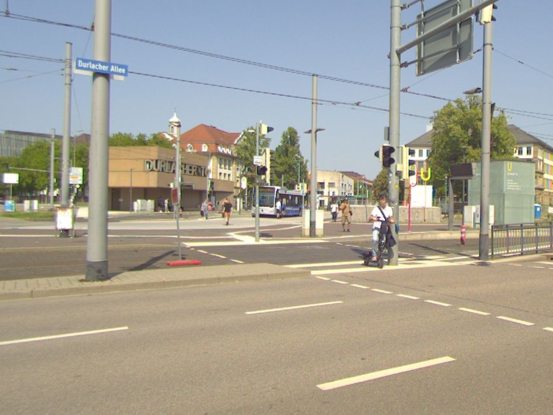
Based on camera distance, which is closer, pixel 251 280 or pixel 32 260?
pixel 251 280

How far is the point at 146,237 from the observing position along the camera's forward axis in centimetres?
1952

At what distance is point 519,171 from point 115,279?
28.1 meters

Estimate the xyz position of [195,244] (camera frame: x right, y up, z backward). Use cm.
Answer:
(-268, -123, -1783)

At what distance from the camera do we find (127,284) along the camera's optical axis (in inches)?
361

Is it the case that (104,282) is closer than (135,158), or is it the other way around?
(104,282)

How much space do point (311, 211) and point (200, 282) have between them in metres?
14.5

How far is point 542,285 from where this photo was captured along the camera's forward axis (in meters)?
8.03

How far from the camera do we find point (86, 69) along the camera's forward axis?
9.83 metres

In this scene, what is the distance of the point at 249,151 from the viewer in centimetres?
2056

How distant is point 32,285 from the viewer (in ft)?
28.6

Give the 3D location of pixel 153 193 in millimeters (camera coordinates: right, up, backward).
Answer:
(-15315, 1688, -66864)

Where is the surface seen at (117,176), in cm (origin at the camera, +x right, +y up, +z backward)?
(-1866, 357, -6374)

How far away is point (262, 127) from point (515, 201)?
18.4 m

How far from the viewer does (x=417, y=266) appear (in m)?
11.2

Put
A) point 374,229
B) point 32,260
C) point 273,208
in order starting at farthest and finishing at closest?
point 273,208
point 32,260
point 374,229

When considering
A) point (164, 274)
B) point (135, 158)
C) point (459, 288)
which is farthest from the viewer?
point (135, 158)

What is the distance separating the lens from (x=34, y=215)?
41.1 meters

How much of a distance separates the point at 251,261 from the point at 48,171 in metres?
38.7

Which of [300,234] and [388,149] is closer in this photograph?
[388,149]

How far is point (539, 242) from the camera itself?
53.4ft

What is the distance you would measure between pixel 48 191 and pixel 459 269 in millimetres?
42153

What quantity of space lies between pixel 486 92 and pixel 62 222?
680 inches
